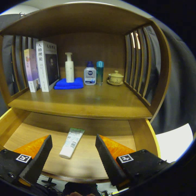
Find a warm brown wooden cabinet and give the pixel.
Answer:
[79, 22]

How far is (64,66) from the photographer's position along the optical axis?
47.5cm

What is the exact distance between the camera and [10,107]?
0.224 metres

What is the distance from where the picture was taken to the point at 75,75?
51.3 centimetres

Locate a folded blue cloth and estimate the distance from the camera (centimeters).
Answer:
(68, 83), 38.1 centimeters

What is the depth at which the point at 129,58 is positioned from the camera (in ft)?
1.447

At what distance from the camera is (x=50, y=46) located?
0.997 feet

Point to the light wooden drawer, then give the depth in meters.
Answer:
(8, 122), 0.191 meters

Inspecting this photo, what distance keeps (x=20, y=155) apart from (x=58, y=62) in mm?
540

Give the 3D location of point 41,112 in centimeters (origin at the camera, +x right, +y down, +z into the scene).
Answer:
(-16.6, 4.9, 22.5)

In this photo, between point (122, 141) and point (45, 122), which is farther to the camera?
point (45, 122)

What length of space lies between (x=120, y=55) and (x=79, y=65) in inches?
10.20

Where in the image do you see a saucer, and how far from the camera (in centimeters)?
(115,84), 45.7 centimeters

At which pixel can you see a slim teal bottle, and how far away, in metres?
(100,72), 0.420 metres

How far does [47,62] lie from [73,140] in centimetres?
35.9

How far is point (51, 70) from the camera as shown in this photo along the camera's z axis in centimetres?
35.1

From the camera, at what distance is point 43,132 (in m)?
0.264

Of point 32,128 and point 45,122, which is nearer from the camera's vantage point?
point 32,128

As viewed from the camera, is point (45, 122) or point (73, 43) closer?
point (45, 122)

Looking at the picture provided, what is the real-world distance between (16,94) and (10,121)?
0.141 metres

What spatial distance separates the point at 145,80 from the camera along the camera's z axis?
0.966 ft

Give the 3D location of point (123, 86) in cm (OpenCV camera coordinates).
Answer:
(13.9, -6.7, 46.3)

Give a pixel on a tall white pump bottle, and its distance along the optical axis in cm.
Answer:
[69,68], 39.3 cm
